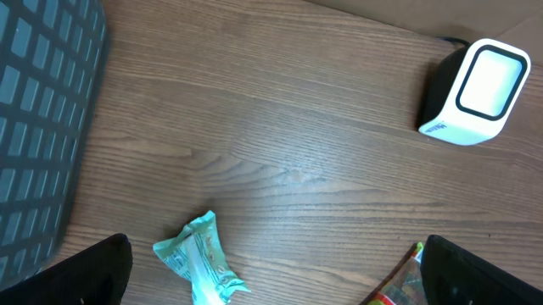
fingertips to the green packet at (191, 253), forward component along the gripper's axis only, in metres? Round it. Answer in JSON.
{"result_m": 0.16}
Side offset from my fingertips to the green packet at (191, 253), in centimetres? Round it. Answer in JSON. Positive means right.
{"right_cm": -9}
